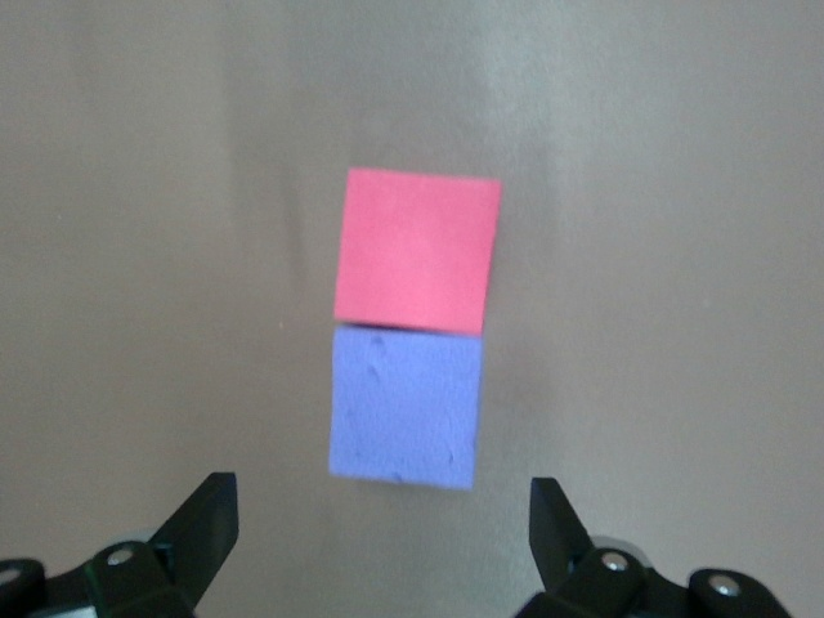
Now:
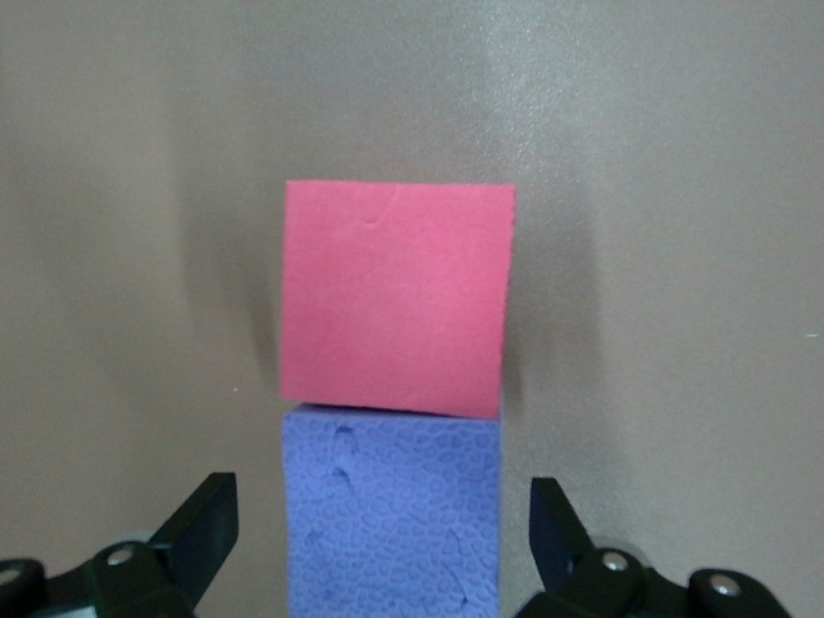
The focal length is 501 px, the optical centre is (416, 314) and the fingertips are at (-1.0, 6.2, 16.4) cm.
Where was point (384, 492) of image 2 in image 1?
[402, 384]
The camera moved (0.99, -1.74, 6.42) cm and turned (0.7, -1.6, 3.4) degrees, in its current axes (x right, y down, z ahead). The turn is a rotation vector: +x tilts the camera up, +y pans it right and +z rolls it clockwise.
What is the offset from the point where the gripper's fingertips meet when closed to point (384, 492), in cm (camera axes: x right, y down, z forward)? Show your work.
Same point in image 1: (402, 384)
Lens distortion: small
With the camera's turn undone = (402, 384) rotated by (-0.7, 1.6, -3.4) degrees = (420, 391)
Parallax in y = 391 − 492 = -101 px
Pixels from centre = 391 − 314 = 77 px
Depth = (focal length × move down − pixels from centre × move ahead) ÷ parallax = (501 × (-1.74) − 77 × 6.42) ÷ (-101) = (-871.74 − 494.34) ÷ (-101) = -1366.08 ÷ (-101) = 13.5 cm
Right of the camera = (x − centre x) × depth ÷ focal length = (384 − 416) × 13.5 ÷ 501 = -0.9 cm
Down from the camera = (y − centre y) × depth ÷ focal length = (492 − 314) × 13.5 ÷ 501 = 4.8 cm
From the fingertips = (right, down, depth) − fingertips = (-0.9, 4.8, 13.5) − (-1.0, 6.2, 16.4) = (0.1, -1.4, -2.9) cm
If I closed now, would that point be between the fingertips? maybe
